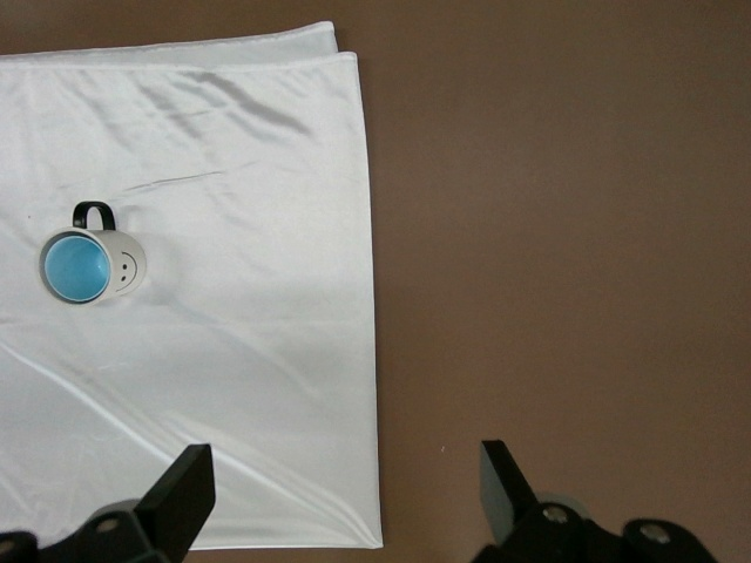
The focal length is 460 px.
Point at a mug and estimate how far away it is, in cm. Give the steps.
Position in the image: (87, 266)
Endpoints: (62, 229), (117, 296)
Span in the image = √((117 − 62)² + (296 − 229)²) = 87 px
Physical span ≈ 9.7 cm
Depth = focal length × physical span / span in the image = 460 × 9.7 / 87 = 51.3 cm
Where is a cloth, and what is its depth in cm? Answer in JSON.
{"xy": [220, 147], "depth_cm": 58.7}
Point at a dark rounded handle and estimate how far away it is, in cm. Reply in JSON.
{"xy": [82, 210], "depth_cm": 53.7}
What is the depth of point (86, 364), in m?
0.630
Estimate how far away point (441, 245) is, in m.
0.597
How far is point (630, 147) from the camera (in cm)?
57.4
